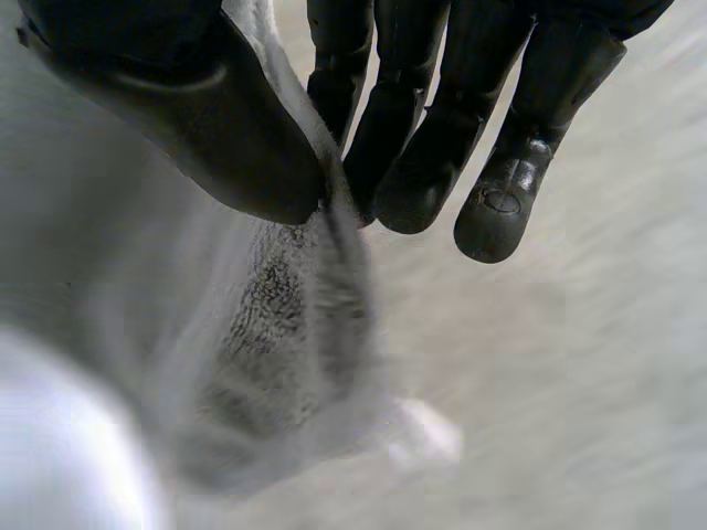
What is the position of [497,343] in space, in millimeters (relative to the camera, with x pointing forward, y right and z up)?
(537, 183, -102)

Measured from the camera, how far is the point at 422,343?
0.55 meters

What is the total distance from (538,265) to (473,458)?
250 millimetres

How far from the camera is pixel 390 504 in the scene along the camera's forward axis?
509 millimetres

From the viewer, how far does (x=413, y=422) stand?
0.53 metres

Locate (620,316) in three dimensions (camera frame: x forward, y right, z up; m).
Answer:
(0.526, 0.330, -0.067)

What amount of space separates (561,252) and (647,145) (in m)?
0.19

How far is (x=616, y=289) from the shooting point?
1.752ft

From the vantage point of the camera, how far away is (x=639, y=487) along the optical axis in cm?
48.2

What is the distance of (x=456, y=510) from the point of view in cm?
49.9

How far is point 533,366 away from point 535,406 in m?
0.05

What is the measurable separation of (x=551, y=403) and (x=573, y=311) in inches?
4.51

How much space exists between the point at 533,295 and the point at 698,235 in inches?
8.55

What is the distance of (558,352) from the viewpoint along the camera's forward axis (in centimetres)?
52.6

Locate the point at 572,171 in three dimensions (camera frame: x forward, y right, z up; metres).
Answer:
(0.576, 0.297, 0.119)

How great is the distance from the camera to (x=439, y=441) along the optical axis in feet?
1.70

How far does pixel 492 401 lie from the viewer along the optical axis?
522mm

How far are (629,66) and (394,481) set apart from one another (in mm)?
631
